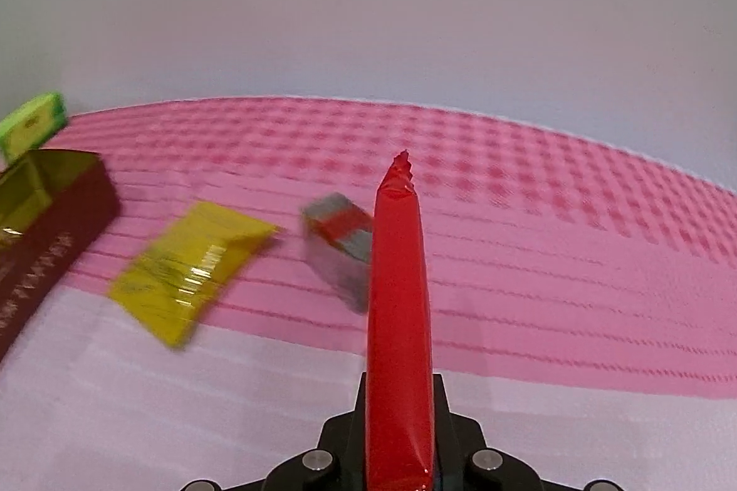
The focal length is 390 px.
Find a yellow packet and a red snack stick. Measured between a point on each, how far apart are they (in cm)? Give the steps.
Yellow packet: pixel (190, 265), depth ≈ 18.8 cm
Red snack stick: pixel (398, 337), depth ≈ 8.5 cm
Difference across the image ≈ 11.6 cm
Depth difference = 18.8 - 8.5 = 10.3 cm
Distance = √(difference across the image² + depth difference²) = √(11.6² + 10.3²) = 15.5 cm
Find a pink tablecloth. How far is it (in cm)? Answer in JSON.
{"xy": [591, 262], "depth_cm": 23.4}
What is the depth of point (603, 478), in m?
0.143
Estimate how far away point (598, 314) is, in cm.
20.6
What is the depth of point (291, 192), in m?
0.263
